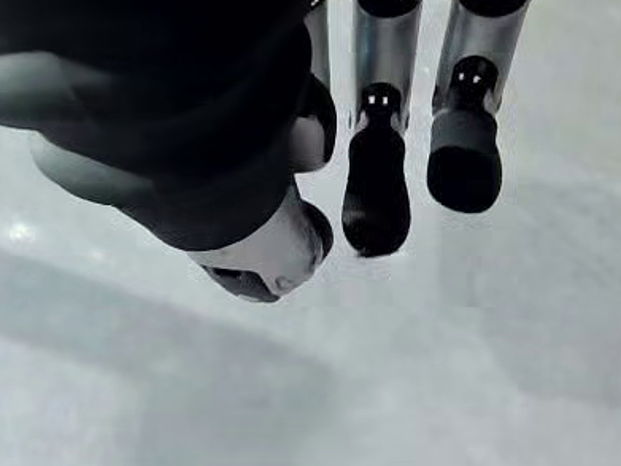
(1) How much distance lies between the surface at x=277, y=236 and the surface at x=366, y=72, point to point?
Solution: About 6.8cm.
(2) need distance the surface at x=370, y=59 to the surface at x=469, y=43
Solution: Best guess: 2.5cm.
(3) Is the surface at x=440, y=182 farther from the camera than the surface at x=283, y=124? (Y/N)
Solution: Y.
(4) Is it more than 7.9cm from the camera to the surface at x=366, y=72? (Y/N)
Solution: Y.
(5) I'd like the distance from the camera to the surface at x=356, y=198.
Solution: That's 11.3cm.
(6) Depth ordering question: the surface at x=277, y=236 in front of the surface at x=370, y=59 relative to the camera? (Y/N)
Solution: Y.
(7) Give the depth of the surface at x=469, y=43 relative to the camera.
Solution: Roughly 11.6cm.
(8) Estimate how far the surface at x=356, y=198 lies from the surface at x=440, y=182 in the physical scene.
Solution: Best guess: 2.0cm.
